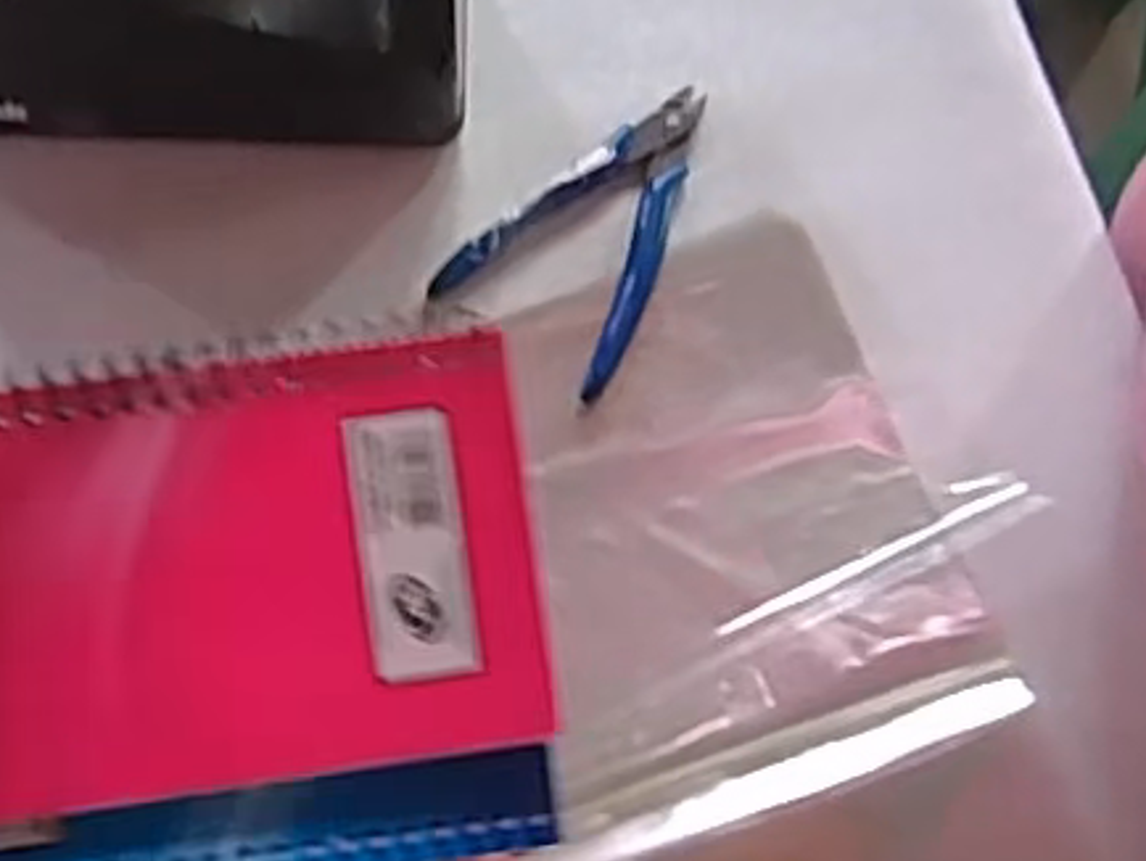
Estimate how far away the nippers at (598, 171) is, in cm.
52.6
